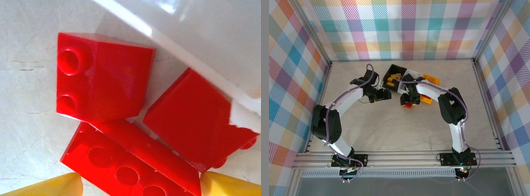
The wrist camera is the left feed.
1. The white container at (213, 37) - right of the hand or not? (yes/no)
Yes
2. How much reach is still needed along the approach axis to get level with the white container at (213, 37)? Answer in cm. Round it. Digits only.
1
